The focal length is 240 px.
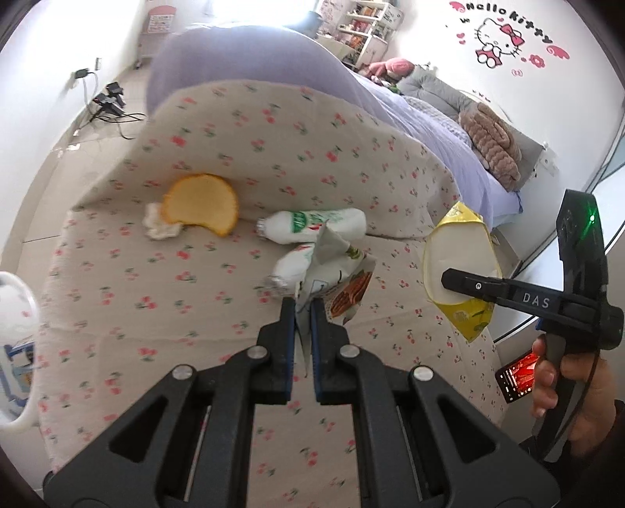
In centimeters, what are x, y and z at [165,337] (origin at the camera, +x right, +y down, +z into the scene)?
(-11.1, 7.4, 16.3)

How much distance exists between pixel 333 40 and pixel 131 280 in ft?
10.365

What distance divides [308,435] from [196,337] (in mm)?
123

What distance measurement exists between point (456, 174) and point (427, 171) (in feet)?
0.723

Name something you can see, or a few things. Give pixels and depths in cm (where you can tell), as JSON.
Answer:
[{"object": "purple duvet", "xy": [242, 58], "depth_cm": 17.9}, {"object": "orange peel", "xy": [201, 203], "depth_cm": 22.4}, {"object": "crumpled snack wrapper", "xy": [340, 281]}, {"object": "cherry-print cloth", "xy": [156, 312], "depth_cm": 17.2}, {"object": "phone", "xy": [517, 375]}, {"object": "crumpled tissue", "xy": [158, 226], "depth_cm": 20.7}]

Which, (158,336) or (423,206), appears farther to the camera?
(423,206)

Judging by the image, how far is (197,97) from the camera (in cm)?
17.9

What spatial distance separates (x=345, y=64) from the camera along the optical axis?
235.0 cm

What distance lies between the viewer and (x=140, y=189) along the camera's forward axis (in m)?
0.210

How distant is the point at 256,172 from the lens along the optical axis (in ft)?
0.732

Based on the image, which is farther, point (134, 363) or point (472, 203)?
point (472, 203)

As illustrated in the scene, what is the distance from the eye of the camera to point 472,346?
10.69 inches

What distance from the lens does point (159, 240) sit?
214 millimetres

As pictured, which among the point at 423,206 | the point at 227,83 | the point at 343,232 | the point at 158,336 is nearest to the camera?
the point at 158,336

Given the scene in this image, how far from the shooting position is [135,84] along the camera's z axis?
121.9 cm

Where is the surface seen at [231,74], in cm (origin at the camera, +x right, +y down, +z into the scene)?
(-6.8, -16.5, 18.1)

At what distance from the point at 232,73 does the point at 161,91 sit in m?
0.085

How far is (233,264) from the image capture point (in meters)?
0.232
